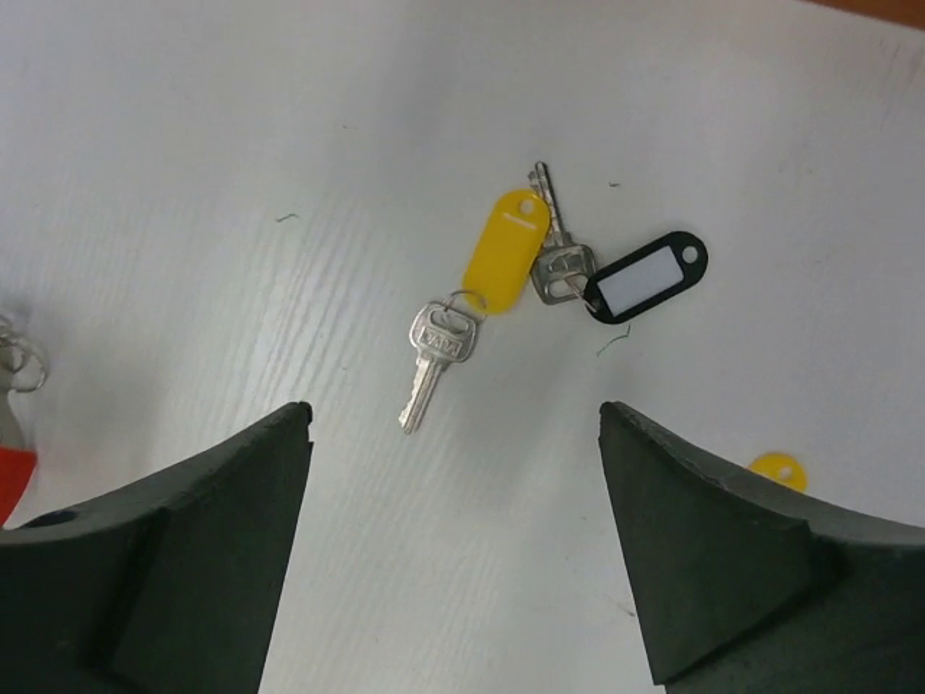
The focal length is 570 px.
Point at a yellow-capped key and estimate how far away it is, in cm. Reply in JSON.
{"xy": [518, 223], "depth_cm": 21.1}
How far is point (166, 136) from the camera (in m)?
0.22
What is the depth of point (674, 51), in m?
0.20
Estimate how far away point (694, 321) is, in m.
0.21
